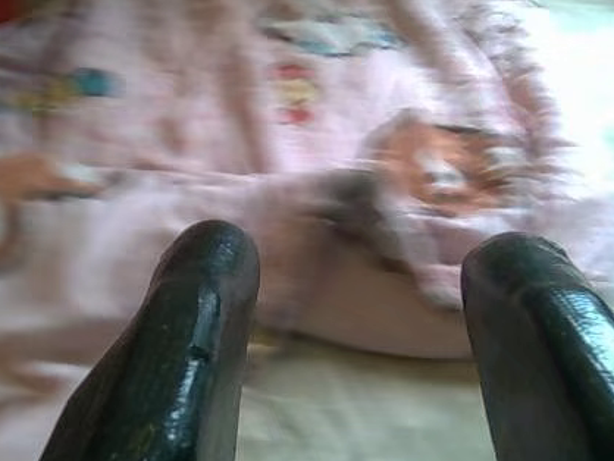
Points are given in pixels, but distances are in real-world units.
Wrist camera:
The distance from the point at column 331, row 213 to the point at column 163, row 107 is 28.7 centimeters.
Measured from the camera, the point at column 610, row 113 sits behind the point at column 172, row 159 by 22.6 centimeters.
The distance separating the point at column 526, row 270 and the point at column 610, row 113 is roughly 83.7 centimeters.
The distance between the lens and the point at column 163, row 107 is 64.7 centimeters.
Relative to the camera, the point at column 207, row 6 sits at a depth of 81.5 centimeters.
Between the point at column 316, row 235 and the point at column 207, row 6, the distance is 49.8 centimeters.
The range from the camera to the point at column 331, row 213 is 45.4 centimeters.
